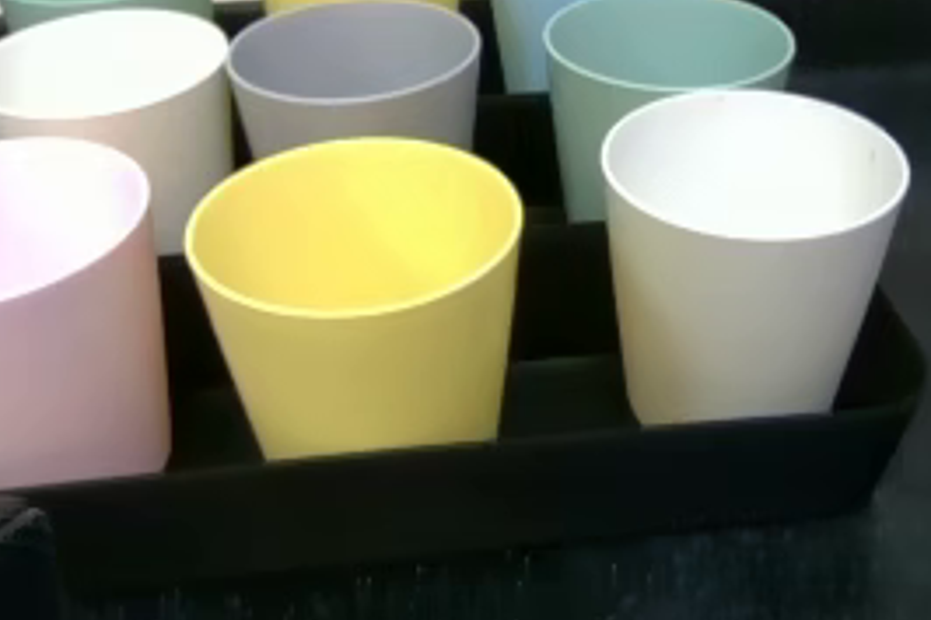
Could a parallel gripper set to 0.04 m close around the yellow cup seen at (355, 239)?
Nope.
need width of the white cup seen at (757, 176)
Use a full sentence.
From the image, the width of the white cup seen at (757, 176) is estimated at 0.063 m.
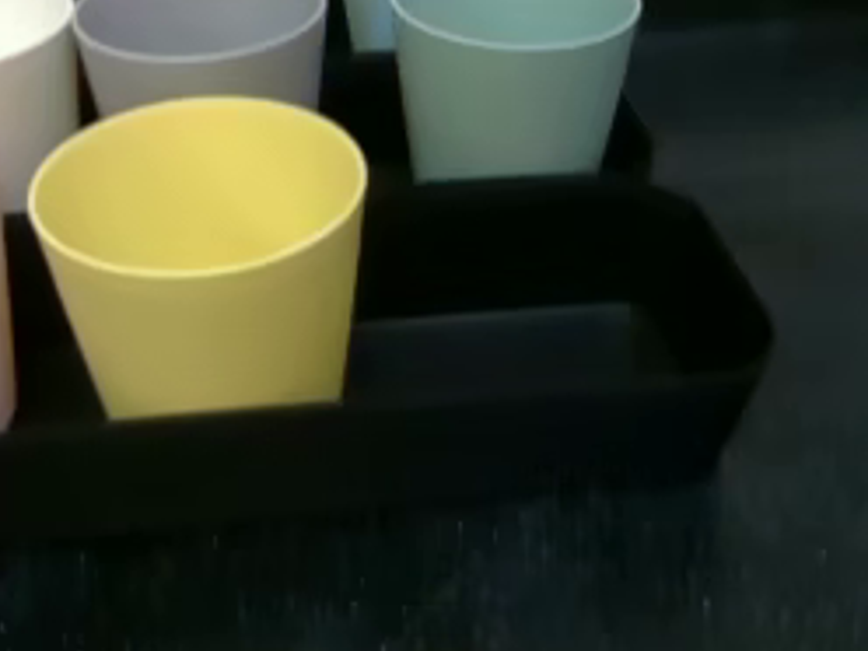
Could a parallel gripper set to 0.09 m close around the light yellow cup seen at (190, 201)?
Yep.
